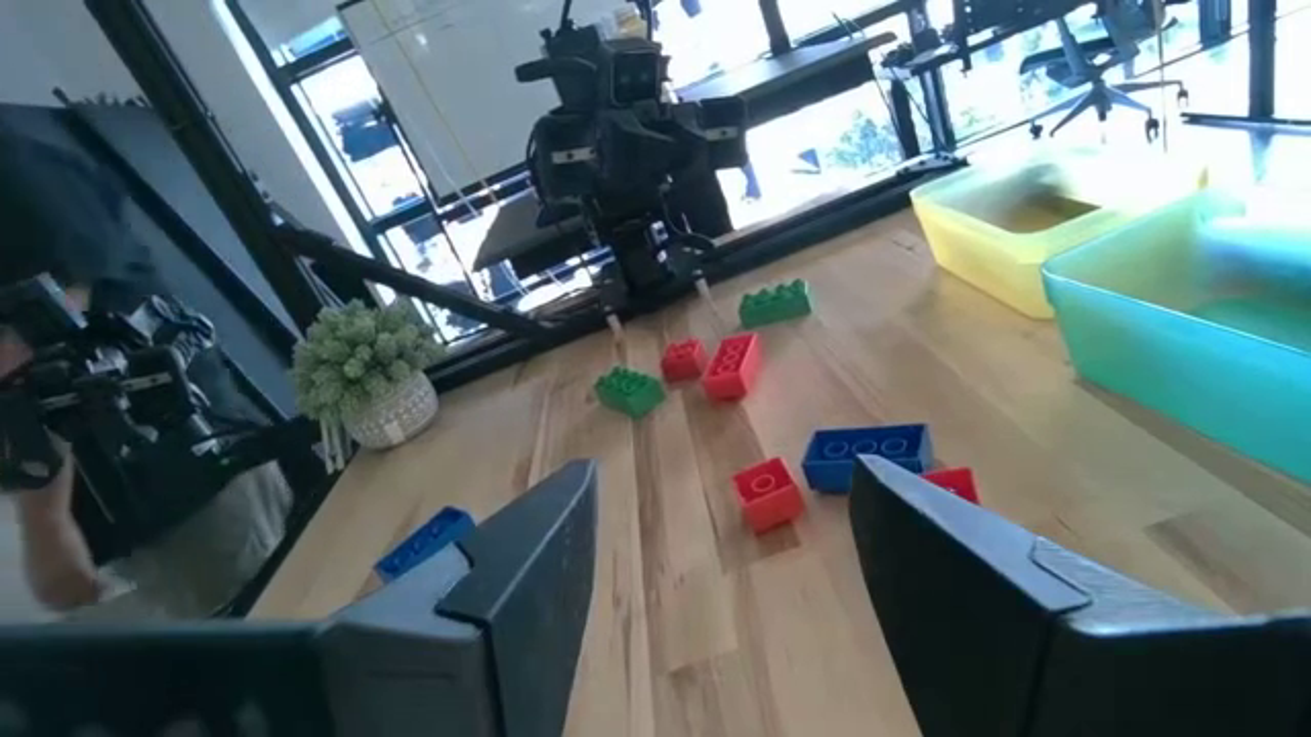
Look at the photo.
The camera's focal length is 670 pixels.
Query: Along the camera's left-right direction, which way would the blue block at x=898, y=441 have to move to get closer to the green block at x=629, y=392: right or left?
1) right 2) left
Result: 2
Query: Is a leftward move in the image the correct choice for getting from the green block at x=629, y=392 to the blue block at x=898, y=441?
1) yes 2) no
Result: 2
